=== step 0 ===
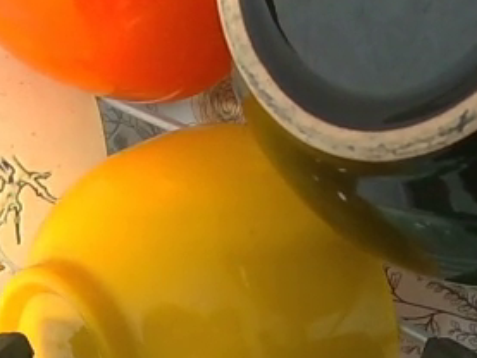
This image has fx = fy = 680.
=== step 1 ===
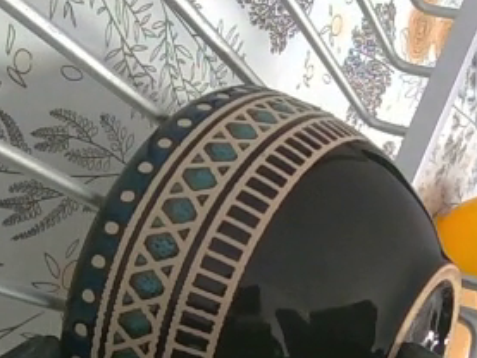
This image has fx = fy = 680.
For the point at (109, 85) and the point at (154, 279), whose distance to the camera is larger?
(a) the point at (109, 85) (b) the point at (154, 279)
a
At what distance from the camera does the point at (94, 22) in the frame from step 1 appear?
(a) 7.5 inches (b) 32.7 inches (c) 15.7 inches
a
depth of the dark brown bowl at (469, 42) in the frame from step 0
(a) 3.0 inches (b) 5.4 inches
a
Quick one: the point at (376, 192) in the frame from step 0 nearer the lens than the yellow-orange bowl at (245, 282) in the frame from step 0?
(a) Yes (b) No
a
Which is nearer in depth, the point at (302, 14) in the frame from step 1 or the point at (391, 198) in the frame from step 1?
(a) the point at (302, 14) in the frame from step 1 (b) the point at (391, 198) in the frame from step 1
b
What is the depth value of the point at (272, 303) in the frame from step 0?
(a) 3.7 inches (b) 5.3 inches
b
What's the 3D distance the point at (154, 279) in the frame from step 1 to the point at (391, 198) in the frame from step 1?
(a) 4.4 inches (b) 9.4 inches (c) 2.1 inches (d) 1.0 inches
c
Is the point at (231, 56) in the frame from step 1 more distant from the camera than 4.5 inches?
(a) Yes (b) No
a
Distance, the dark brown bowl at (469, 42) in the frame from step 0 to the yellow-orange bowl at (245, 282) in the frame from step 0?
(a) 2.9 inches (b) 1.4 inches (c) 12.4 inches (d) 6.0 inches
a
